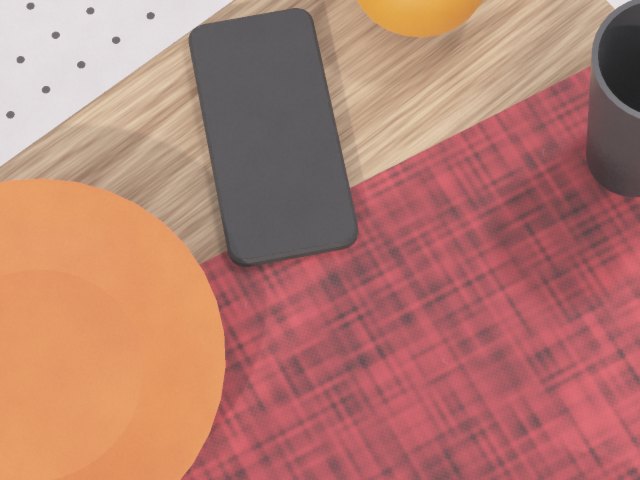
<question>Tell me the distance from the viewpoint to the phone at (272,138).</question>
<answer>about 0.964 meters</answer>
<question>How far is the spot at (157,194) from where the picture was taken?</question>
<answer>about 0.963 meters</answer>
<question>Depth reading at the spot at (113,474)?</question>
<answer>about 0.895 meters</answer>
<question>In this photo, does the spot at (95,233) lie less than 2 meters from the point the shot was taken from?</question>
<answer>yes</answer>
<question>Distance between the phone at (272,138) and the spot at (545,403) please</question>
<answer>about 0.201 meters</answer>
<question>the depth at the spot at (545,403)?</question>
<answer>about 0.914 meters</answer>
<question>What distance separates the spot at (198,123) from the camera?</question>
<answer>about 0.978 meters</answer>
